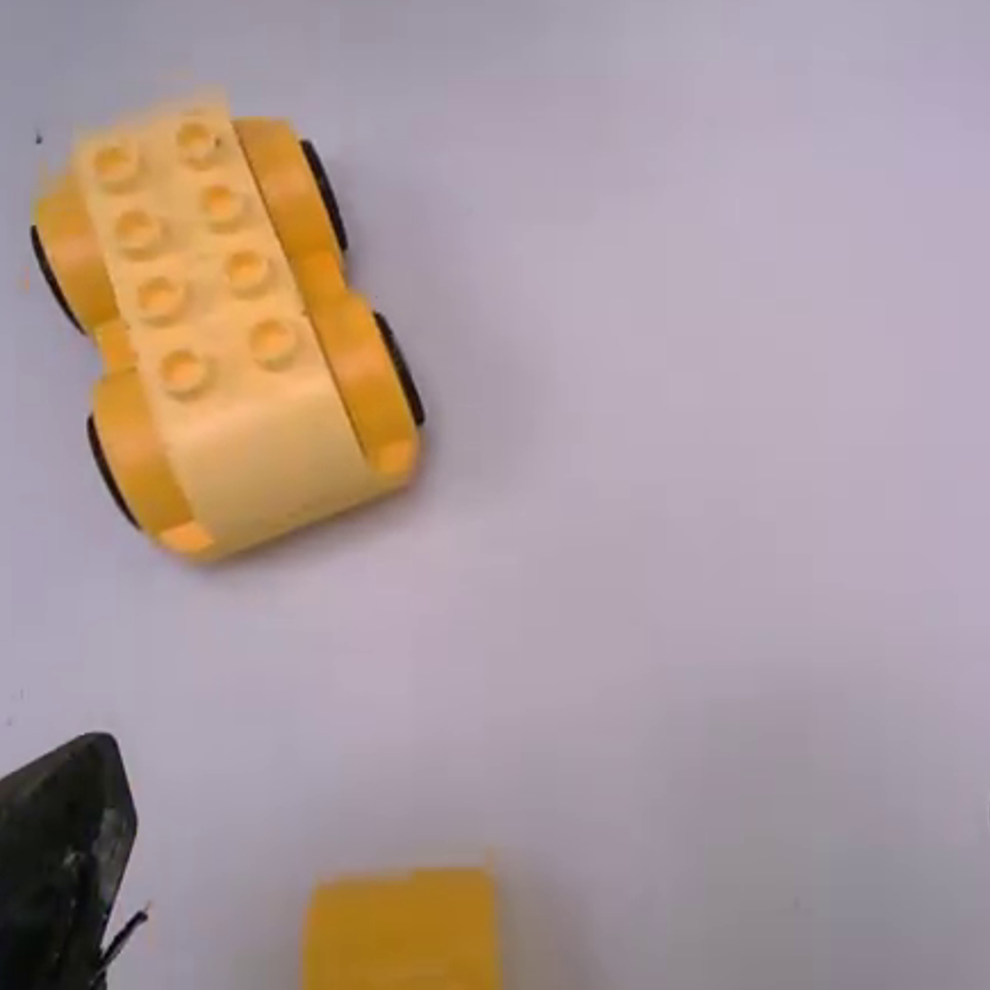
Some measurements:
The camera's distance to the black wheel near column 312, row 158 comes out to nineteen centimetres.
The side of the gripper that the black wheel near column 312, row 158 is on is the left.
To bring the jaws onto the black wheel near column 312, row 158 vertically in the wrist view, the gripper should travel five centimetres up.
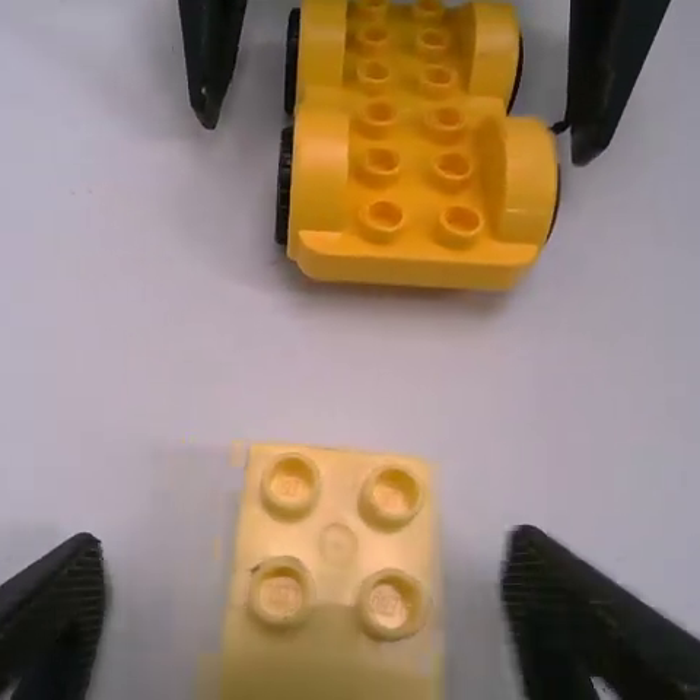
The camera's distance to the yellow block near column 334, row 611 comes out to eight centimetres.
